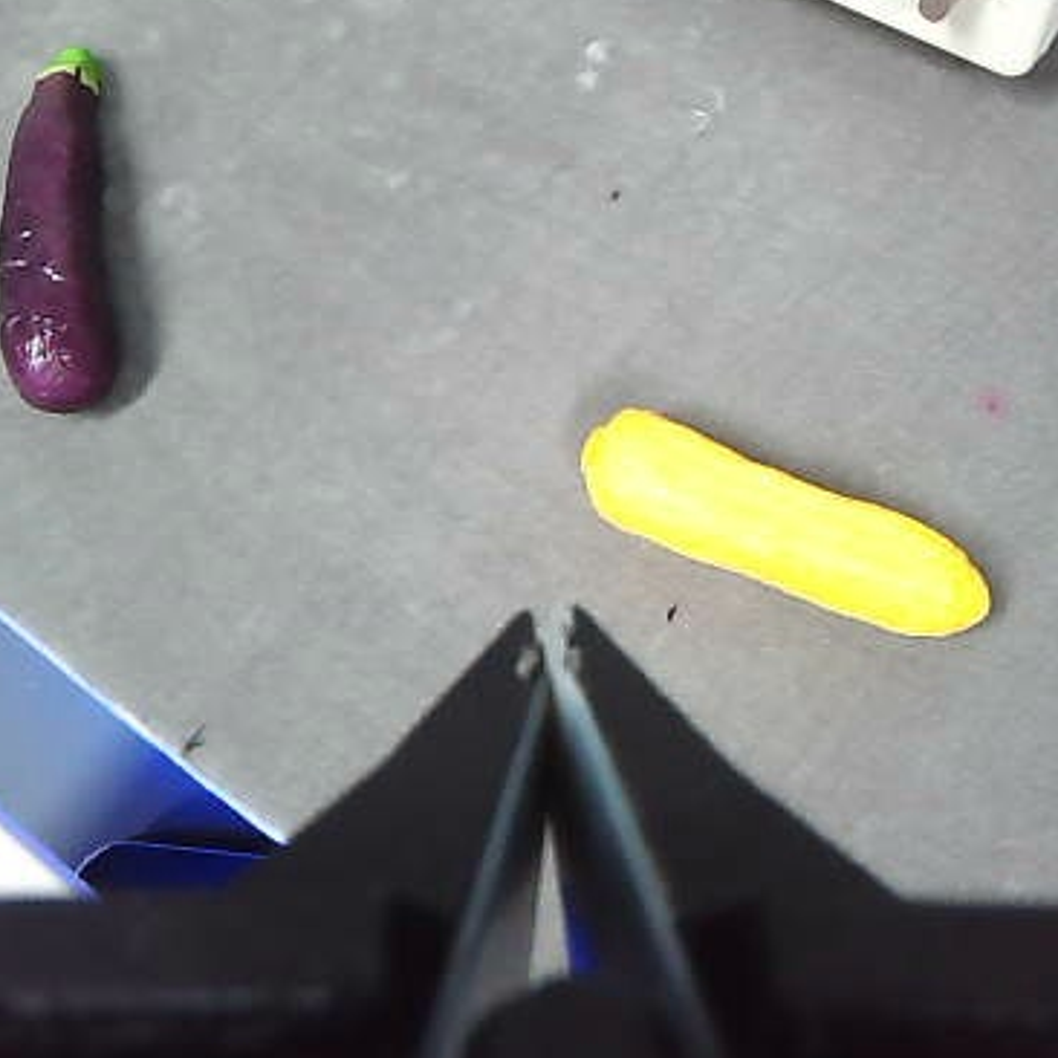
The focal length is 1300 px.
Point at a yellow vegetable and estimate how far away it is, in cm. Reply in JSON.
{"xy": [781, 521], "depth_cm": 40.1}
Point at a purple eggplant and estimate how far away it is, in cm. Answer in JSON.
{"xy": [56, 235], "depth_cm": 47.1}
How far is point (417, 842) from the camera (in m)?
0.085
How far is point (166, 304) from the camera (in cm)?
49.5
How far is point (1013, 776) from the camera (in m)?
0.398
